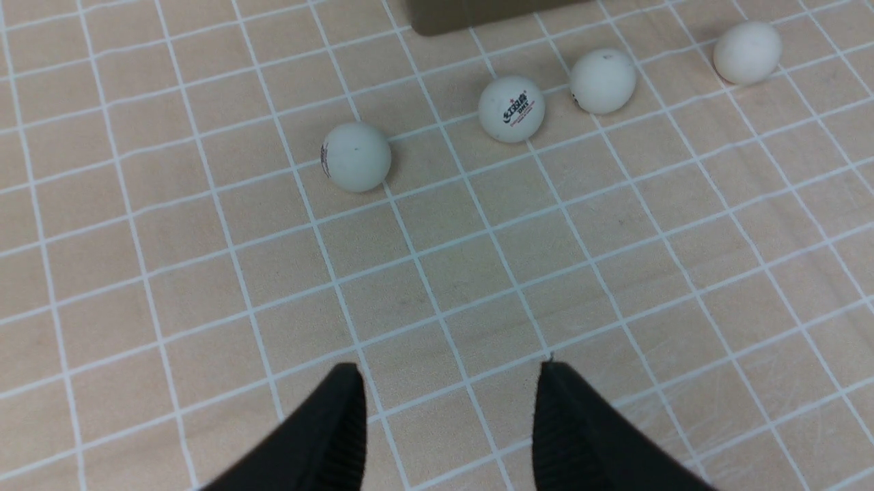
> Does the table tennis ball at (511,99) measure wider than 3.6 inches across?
no
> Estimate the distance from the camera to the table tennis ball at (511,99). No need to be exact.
14 inches
